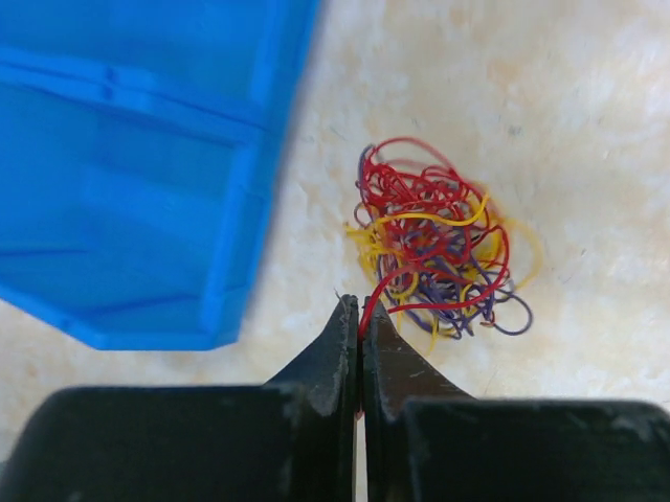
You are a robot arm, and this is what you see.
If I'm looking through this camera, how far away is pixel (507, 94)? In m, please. 0.274m
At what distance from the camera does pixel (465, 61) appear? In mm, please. 285mm
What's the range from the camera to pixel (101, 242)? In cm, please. 42.9cm
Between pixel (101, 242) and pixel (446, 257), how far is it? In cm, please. 34.3cm
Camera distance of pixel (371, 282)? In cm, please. 31.5cm
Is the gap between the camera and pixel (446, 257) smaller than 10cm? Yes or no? No
